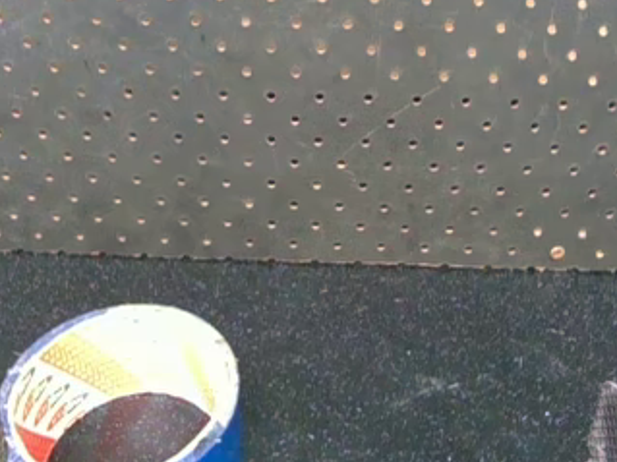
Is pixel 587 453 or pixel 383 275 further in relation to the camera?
pixel 383 275

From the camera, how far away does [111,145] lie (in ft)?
1.156

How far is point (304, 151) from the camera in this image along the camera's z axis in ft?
1.140

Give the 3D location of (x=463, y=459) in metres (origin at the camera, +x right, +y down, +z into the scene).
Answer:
(0.065, 0.096, 0.272)

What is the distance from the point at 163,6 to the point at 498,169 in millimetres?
197

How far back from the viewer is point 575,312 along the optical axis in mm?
350

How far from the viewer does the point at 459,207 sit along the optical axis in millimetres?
360

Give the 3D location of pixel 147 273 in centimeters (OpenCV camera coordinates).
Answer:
(-9.5, 2.5, 37.4)

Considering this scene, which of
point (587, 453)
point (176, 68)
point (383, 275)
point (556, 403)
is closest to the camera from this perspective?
point (587, 453)

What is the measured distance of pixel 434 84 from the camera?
0.326m

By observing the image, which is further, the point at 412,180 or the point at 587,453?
the point at 412,180

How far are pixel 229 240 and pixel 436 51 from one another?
16.0cm

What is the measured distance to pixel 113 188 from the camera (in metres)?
0.365

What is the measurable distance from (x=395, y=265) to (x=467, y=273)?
4.2cm

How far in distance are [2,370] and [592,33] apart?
33.3 centimetres

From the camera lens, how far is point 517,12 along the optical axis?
306 mm

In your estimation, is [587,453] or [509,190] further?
[509,190]

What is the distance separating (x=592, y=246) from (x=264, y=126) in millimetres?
201

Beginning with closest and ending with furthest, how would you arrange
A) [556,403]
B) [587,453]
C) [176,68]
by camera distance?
1. [587,453]
2. [556,403]
3. [176,68]

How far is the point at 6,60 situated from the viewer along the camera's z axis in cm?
33.1

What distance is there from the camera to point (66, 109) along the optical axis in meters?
0.343

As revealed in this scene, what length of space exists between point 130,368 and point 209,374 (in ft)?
0.151

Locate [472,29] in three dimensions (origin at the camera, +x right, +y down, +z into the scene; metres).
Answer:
(0.082, -0.100, 0.311)
